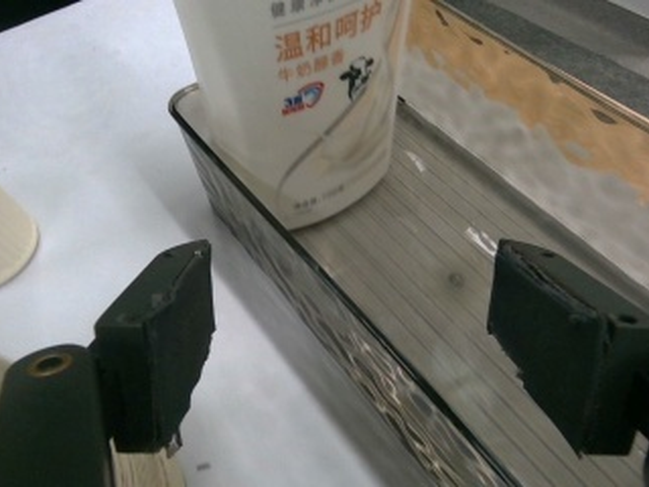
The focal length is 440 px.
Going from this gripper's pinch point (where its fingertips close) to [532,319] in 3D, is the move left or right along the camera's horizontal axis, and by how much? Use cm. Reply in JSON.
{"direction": "right", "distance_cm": 3.5}

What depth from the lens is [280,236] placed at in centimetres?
16.0

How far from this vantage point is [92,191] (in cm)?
26.7

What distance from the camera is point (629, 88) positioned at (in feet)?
4.078

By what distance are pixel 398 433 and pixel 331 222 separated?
11.6cm

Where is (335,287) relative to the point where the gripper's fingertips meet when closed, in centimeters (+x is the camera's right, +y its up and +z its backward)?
(-0.2, -0.8, -3.4)

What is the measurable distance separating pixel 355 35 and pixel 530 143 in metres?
0.127

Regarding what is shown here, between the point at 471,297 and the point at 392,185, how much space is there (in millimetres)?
81

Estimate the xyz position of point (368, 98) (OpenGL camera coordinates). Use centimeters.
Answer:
(1.9, 6.4, -19.4)

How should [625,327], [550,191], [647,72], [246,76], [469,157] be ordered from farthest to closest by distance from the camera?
1. [647,72]
2. [469,157]
3. [550,191]
4. [246,76]
5. [625,327]

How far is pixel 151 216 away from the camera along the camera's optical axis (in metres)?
0.257

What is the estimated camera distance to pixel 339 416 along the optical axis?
0.651 ft

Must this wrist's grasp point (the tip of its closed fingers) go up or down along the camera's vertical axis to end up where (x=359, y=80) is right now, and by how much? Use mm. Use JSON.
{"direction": "up", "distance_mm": 74}

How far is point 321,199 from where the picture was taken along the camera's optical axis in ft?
0.750

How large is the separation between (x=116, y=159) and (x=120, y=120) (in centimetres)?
3.6

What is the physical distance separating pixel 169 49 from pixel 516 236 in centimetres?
28.6

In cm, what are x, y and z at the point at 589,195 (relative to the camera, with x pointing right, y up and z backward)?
(13.5, 2.4, -22.8)

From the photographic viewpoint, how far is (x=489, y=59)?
232 millimetres

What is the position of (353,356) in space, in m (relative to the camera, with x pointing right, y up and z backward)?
(0.011, -0.044, -0.173)

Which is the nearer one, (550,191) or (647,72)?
(550,191)

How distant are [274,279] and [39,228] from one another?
150mm

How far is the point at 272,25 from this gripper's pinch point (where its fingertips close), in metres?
0.087

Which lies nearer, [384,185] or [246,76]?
[246,76]

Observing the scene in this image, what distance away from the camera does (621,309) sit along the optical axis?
73mm

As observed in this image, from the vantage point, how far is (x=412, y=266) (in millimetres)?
237

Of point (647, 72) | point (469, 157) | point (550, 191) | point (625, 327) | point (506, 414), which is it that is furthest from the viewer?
point (647, 72)

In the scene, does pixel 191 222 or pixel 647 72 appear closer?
pixel 191 222
